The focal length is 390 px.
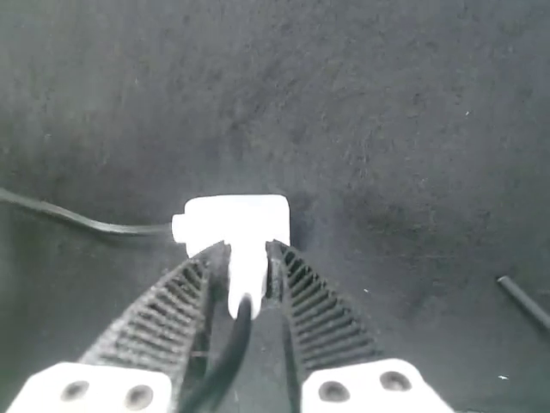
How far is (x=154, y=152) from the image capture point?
0.205 meters

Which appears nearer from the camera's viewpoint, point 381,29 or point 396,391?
point 396,391

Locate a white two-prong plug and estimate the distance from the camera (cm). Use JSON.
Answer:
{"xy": [247, 279], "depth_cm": 12.2}

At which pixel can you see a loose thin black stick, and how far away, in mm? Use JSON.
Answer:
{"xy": [524, 303], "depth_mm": 191}

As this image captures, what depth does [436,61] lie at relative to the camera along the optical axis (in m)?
0.195

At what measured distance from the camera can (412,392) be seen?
2.94 inches

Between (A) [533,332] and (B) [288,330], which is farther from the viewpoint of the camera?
(A) [533,332]

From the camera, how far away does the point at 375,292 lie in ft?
0.644

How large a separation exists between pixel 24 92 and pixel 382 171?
193 mm

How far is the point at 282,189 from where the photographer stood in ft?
0.656

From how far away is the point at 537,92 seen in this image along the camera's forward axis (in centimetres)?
19.1

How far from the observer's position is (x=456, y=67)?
194 millimetres

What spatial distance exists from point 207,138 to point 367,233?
9.5 centimetres

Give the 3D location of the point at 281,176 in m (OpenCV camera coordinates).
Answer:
(0.006, -0.012, 0.200)

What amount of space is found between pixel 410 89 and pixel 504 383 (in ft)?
0.499

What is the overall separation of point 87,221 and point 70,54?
0.089 m

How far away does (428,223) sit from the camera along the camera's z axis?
19.5cm

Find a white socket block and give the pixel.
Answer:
(234, 222)

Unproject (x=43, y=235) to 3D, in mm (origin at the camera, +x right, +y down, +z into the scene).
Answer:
(-121, 18, 209)
